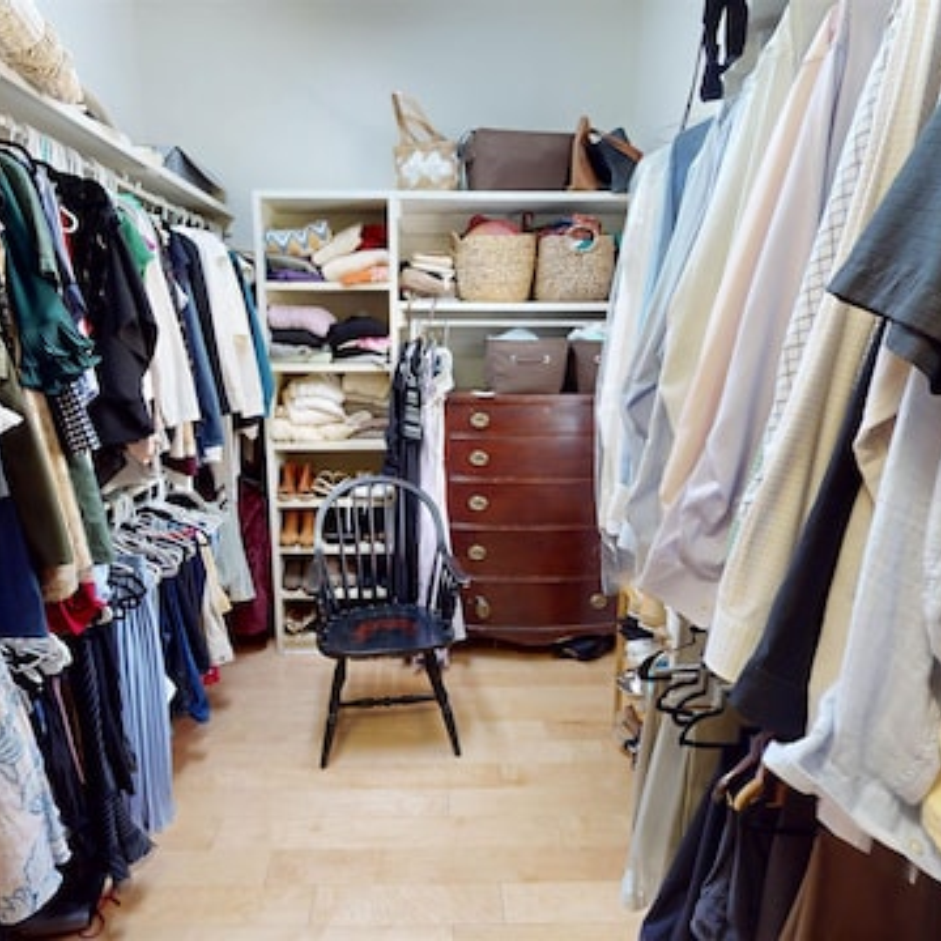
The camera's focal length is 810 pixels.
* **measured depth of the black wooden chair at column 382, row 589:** 317 centimetres
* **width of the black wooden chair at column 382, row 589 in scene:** 57 centimetres
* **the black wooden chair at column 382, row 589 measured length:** 86 centimetres
